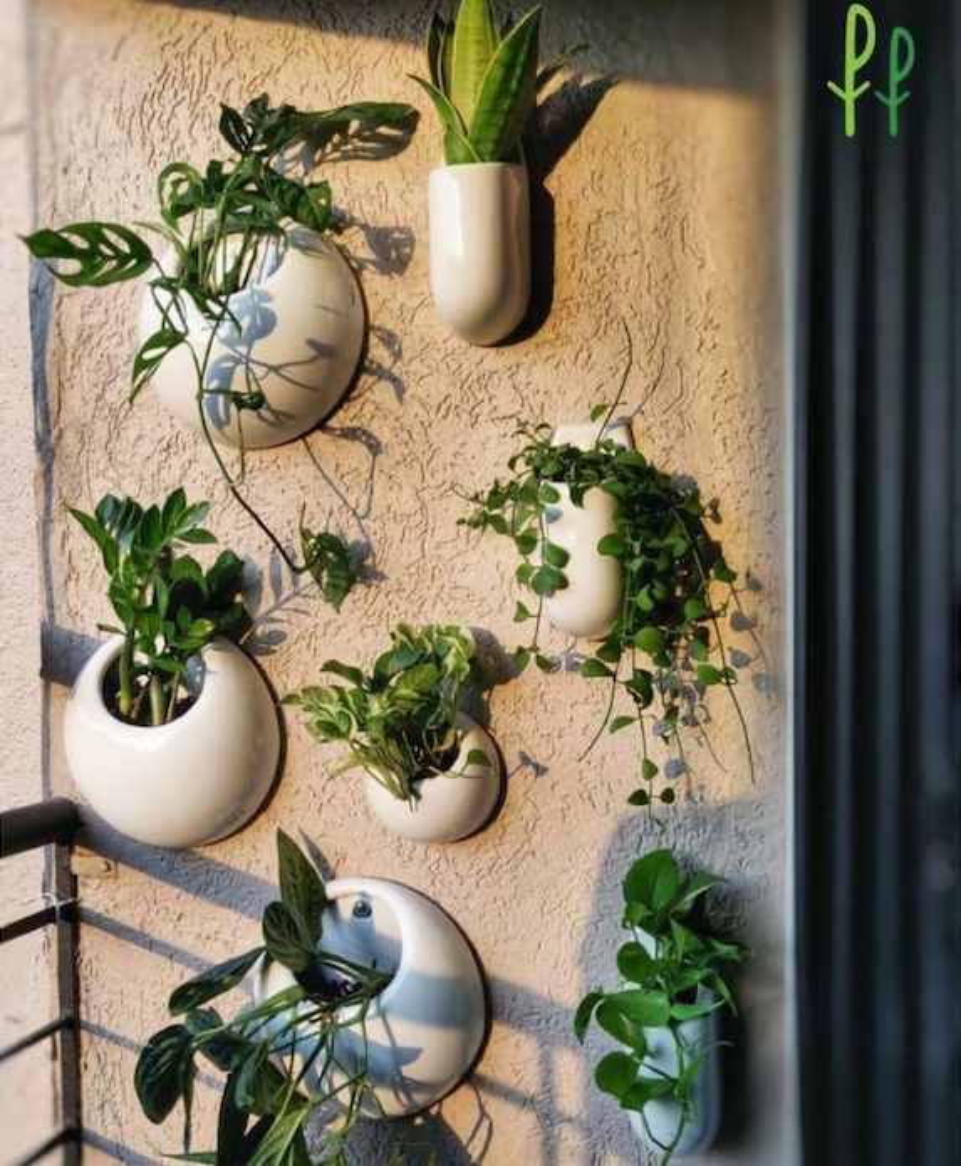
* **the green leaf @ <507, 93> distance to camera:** 1.4 m
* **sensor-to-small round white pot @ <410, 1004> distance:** 1.5 m
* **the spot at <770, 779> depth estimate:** 1.5 m
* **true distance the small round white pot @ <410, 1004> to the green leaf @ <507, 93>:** 0.8 m
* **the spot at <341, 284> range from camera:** 1.5 m
